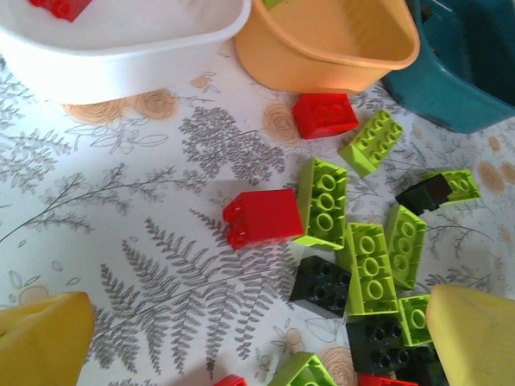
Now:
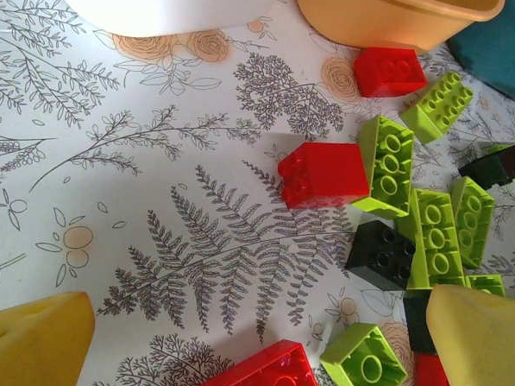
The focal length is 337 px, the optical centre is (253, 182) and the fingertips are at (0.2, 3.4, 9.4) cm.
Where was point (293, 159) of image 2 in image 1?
[232, 208]
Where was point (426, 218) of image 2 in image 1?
[361, 249]
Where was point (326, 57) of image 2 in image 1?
[267, 104]
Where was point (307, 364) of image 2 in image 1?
out of view
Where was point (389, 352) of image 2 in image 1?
[328, 378]
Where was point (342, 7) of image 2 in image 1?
[275, 63]
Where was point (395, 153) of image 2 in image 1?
[330, 191]
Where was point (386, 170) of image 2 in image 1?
[322, 208]
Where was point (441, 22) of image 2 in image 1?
[364, 72]
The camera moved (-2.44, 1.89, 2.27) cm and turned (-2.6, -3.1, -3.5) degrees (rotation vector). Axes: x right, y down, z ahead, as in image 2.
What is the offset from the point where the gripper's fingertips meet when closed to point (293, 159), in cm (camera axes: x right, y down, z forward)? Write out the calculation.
Same point in image 1: (232, 208)
Lens distortion: small
Without the rotation = (232, 208) rotated by (2.6, 3.1, 3.5) degrees = (249, 192)
Parallax in x = 249 - 293 = -44 px
Pixels from centre = 249 - 253 = -4 px
Depth = (focal length * move right - pixels from centre * move ahead) / parallax = (337 * (-2.44) - (-4) * 2.27) / (-44) = (-822.28 - (-9.08)) / (-44) = -813.2 / (-44) = 18.5 cm
Right of the camera = (x - centre x) * depth / focal length = (293 - 253) * 18.5 / 337 = 2.2 cm
Down from the camera = (y - centre y) * depth / focal length = (159 - 182) * 18.5 / 337 = -1.3 cm
Offset = (right, down, depth) - fingertips = (2.2, -1.3, 18.5) - (0.2, 3.4, 9.4) = (2.0, -4.7, 9.1) cm
Between the fingers? no
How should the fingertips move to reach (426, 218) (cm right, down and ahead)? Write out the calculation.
Same point in image 1: (361, 249)
Lens distortion: small
Without the rotation = (361, 249) rotated by (2.6, 3.1, 3.5) degrees = (377, 241)
Parallax in x = 377 - 426 = -49 px
Pixels from centre = 377 - 253 = 124 px
Depth = (focal length * move right - pixels from centre * move ahead) / parallax = (337 * (-2.44) - 124 * 2.27) / (-49) = (-822.28 - 281.48) / (-49) = -1103.76 / (-49) = 22.5 cm
Right of the camera = (x - centre x) * depth / focal length = (426 - 253) * 22.5 / 337 = 11.6 cm
Down from the camera = (y - centre y) * depth / focal length = (218 - 182) * 22.5 / 337 = 2.4 cm
Offset = (right, down, depth) - fingertips = (11.6, 2.4, 22.5) - (0.2, 3.4, 9.4) = (11.4, -1.0, 13.1) cm
Between the fingers? no
